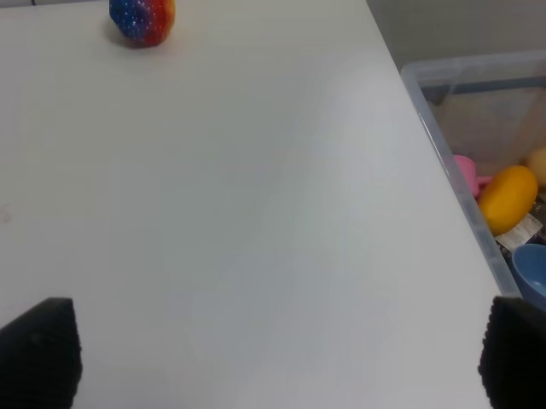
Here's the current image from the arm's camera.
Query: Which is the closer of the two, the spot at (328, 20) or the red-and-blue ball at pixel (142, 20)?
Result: The red-and-blue ball at pixel (142, 20) is nearer the lens.
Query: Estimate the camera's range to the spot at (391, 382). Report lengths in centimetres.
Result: Looks like 36.9 cm.
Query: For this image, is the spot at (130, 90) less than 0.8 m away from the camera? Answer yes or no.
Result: Yes.
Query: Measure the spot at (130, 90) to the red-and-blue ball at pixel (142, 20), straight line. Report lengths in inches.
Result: Just about 2.7 in.
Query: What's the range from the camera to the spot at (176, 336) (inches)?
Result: Around 15.0 in.
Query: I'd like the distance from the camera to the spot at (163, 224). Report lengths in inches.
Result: Estimated at 17.3 in.
